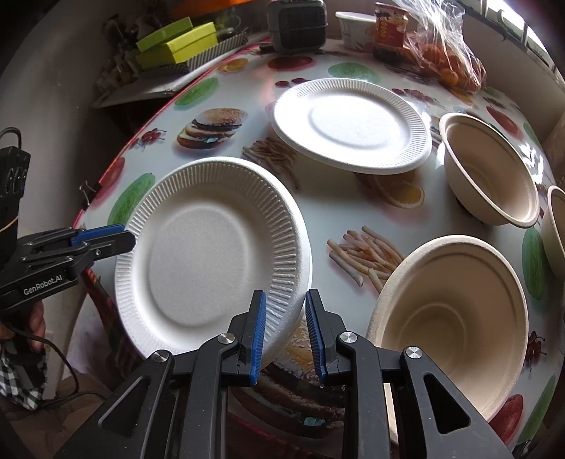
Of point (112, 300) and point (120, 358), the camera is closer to point (120, 358).
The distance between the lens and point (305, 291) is 5 in.
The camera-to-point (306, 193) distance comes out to 7 in.
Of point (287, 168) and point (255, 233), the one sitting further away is point (287, 168).
